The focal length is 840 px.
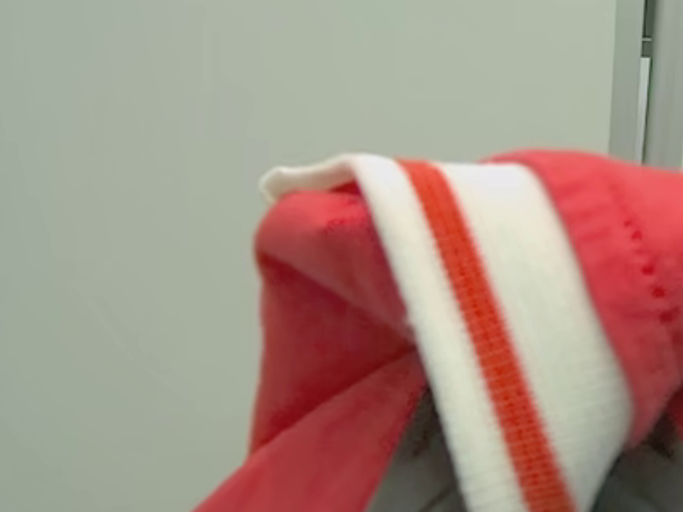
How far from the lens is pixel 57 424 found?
0.747m

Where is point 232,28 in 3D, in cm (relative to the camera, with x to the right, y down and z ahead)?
(-8.2, -18.1, 71.9)

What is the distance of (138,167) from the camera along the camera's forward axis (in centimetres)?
72.4

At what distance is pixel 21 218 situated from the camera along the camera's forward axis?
716 millimetres

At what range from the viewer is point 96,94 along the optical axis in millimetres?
708

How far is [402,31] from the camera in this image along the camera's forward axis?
2.437 ft

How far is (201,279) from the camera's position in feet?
2.457

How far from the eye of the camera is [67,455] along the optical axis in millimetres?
753

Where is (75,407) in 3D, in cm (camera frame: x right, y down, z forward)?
(-22.0, 13.0, 74.8)

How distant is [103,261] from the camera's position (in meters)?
0.732

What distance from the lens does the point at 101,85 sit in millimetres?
709

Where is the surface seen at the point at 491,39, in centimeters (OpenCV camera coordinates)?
(13.5, -19.4, 75.9)
